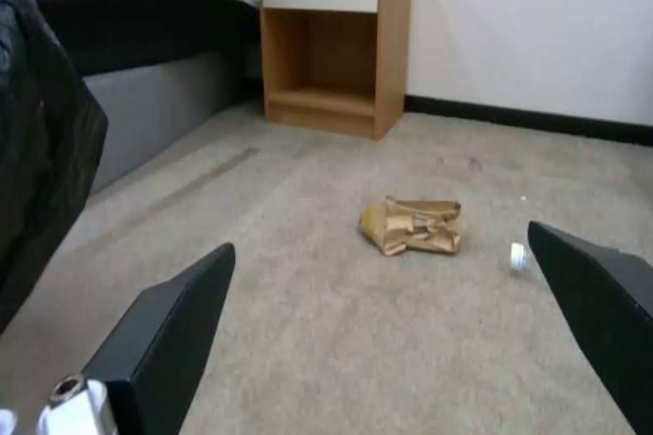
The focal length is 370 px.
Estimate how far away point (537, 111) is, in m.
1.22
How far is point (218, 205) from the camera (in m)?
0.76
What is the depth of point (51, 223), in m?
0.28
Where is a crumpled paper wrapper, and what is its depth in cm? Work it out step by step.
Location: (411, 226)
Opposite edges: (359, 226), (458, 226)
Size in pixels = 458 − 359 = 99 px
Physical size ≈ 17.5 cm
Depth = focal length × physical size / size in pixels = 370 × 17.5 / 99 = 65.4 cm
